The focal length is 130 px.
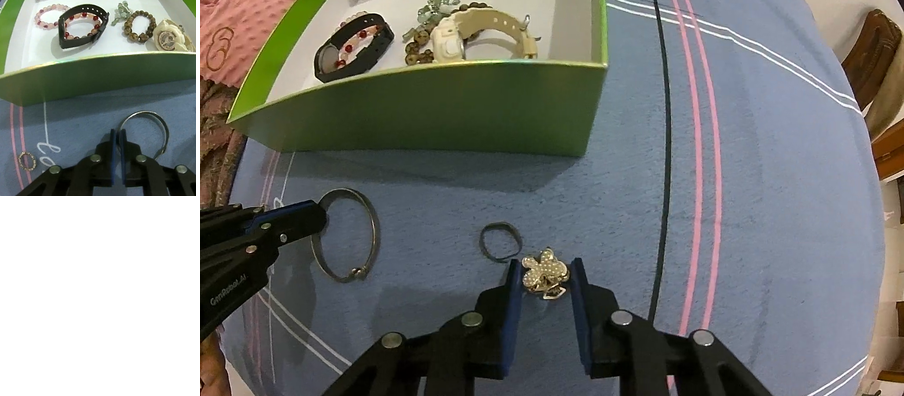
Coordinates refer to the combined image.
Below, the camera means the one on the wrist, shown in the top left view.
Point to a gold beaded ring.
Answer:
[27, 161]

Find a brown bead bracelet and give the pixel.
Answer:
(138, 26)

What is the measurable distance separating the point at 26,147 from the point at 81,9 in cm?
18.3

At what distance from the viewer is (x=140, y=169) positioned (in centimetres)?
6.7

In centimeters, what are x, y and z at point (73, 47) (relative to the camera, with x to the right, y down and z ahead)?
(-3.2, -6.2, 15.4)

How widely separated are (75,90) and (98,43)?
7.6 centimetres

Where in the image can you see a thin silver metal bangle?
(161, 132)

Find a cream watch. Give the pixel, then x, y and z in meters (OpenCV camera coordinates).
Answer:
(170,36), at (0.087, -0.078, 0.132)

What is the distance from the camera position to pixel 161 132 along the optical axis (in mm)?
136

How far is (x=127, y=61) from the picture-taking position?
3.22 inches

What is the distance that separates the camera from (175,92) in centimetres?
15.0

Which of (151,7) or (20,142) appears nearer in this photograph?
(20,142)

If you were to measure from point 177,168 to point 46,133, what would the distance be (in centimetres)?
12.3

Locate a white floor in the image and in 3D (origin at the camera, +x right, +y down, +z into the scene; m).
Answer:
(16,34), at (-0.104, -0.077, 0.126)

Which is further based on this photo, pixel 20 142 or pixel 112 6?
pixel 112 6

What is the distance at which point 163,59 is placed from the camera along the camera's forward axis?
0.281 feet

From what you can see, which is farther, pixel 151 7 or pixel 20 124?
pixel 151 7

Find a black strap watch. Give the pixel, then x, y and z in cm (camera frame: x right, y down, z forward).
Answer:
[82, 28], at (-2.4, -9.6, 16.4)

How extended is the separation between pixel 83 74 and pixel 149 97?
0.09 m

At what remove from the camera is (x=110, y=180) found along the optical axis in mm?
63

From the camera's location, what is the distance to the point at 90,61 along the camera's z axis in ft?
0.25

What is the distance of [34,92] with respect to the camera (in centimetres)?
10.3

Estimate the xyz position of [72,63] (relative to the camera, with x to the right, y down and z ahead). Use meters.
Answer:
(-0.015, -0.020, 0.073)
